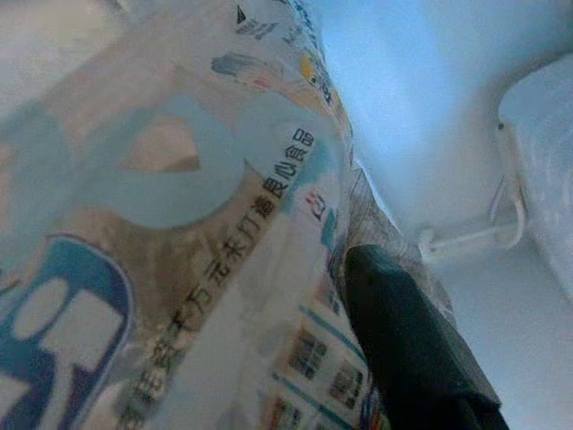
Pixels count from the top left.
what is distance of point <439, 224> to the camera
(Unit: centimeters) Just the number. 34.5
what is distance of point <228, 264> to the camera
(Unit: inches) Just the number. 2.5
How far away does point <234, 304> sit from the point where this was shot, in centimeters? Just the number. 6.1
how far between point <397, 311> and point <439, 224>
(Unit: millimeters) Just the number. 303
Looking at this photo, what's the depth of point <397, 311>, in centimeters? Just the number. 6.7
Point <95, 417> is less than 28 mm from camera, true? No.
